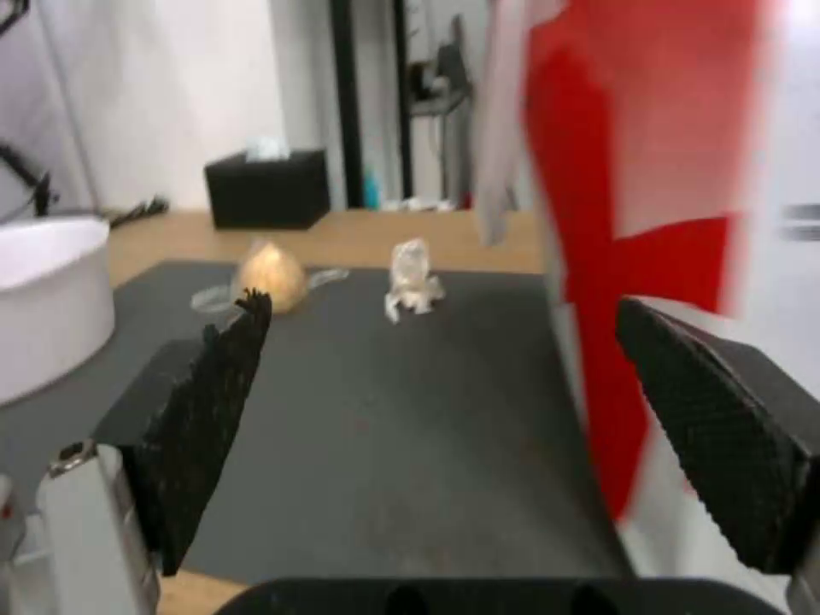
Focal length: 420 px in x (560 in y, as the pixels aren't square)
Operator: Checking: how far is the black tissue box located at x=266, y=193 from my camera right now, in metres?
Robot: Depth: 0.759 m.
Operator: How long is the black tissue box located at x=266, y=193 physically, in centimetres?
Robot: About 21.9 cm.
